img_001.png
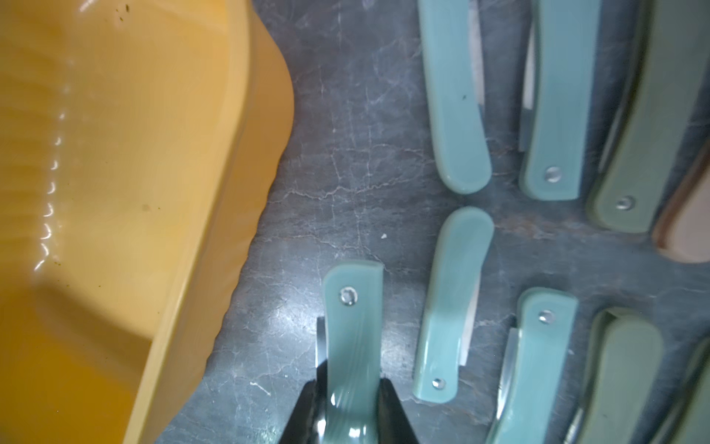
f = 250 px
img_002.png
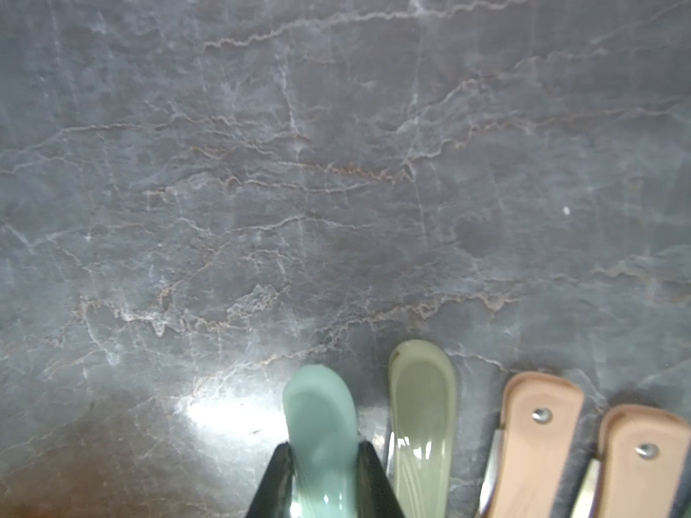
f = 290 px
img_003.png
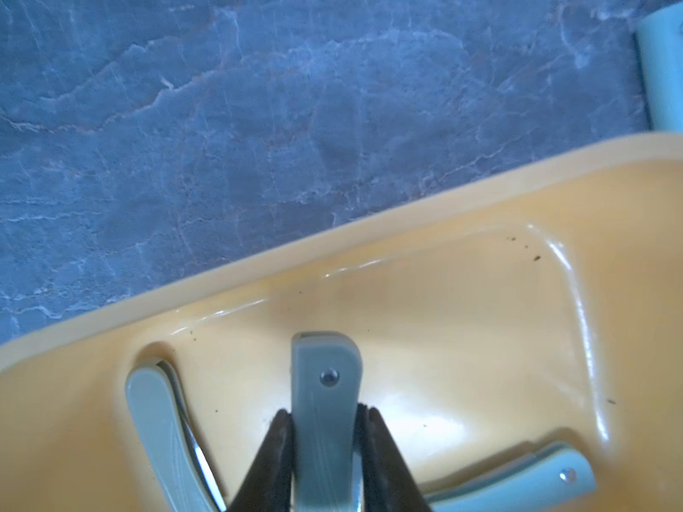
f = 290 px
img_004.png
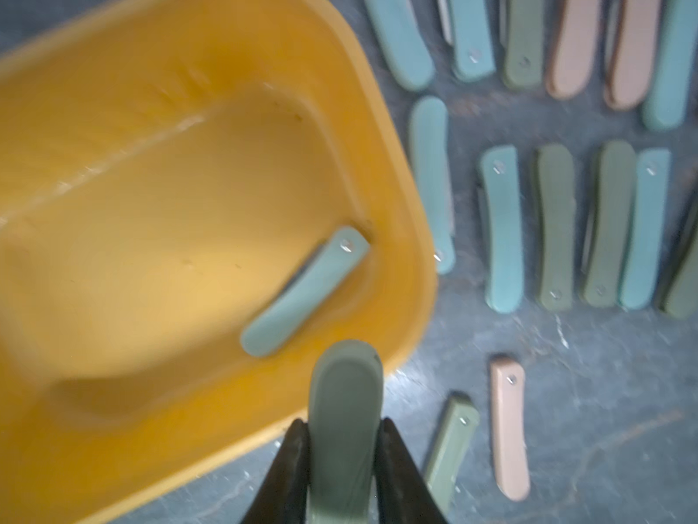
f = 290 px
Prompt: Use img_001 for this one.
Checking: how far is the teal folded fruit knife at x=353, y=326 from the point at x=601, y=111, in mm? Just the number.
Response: 139

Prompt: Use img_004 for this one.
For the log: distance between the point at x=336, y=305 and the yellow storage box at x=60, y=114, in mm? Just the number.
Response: 165

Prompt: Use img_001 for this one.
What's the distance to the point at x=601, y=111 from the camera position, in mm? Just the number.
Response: 111

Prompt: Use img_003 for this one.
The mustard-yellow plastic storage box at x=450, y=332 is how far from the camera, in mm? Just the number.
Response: 136

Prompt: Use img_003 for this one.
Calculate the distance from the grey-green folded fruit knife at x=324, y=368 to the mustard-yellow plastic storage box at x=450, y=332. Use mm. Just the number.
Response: 78

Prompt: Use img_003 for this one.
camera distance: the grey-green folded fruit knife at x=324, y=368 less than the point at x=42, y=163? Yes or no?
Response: yes

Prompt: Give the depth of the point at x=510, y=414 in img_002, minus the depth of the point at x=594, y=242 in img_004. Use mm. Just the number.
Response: -93

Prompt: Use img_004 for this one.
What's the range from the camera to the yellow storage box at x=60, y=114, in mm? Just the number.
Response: 133

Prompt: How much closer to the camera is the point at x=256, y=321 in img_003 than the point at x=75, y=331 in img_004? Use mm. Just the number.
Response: 37

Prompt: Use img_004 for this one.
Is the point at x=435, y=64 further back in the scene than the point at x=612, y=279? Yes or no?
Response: no

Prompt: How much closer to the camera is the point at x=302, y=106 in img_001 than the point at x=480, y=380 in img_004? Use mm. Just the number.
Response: 75

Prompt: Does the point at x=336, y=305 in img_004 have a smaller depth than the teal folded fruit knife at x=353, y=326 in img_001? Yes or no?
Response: no

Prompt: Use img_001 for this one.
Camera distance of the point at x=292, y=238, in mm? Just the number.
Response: 147

